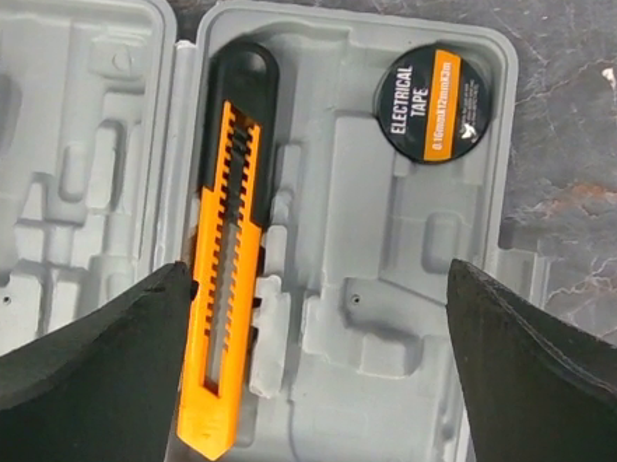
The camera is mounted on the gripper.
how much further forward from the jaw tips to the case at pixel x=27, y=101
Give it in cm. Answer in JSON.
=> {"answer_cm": 10.6}
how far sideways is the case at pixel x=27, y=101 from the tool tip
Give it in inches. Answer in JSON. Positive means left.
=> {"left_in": 4.7}
